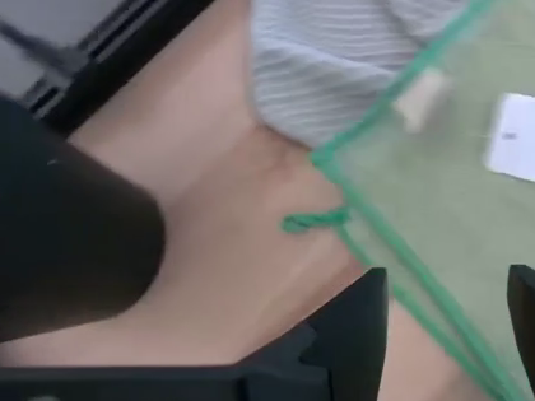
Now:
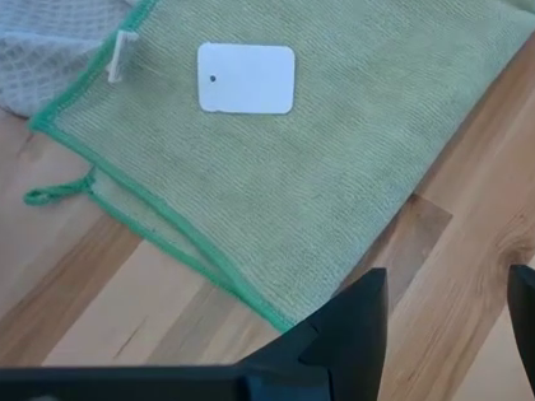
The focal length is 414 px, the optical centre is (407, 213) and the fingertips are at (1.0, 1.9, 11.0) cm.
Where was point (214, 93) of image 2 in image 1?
[508, 153]
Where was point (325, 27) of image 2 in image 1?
out of view
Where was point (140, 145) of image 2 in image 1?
[411, 195]
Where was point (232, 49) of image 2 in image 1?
out of view
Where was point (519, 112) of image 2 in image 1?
out of view
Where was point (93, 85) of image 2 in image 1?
[377, 123]
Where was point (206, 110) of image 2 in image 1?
[492, 169]
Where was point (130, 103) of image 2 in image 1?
[409, 147]
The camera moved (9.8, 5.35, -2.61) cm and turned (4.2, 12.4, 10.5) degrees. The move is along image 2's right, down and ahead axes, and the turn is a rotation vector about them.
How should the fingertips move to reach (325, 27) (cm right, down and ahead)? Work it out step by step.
Match in image 1: out of view, so can't triangulate
Estimated depth ≈ 23.9 cm
Right of the camera = (x - centre x) · depth / focal length = (325 - 407) · 23.9 / 414 = -4.7 cm
Down from the camera = (y - centre y) · depth / focal length = (27 - 213) · 23.9 / 414 = -10.7 cm
Offset = (right, down, depth) - fingertips = (-4.7, -10.7, 23.9) - (1.0, 1.9, 11.0) = (-5.7, -12.6, 12.9) cm
Would the fingertips close on that exact spot? no
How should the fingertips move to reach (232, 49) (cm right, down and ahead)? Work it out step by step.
Match in image 1: out of view, so can't triangulate
Estimated depth ≈ 23.0 cm
Right of the camera = (x - centre x) · depth / focal length = (232 - 407) · 23.0 / 414 = -9.7 cm
Down from the camera = (y - centre y) · depth / focal length = (49 - 213) · 23.0 / 414 = -9.1 cm
Offset = (right, down, depth) - fingertips = (-9.7, -9.1, 23.0) - (1.0, 1.9, 11.0) = (-10.7, -11.0, 12.0) cm
Would the fingertips close on that exact spot? no
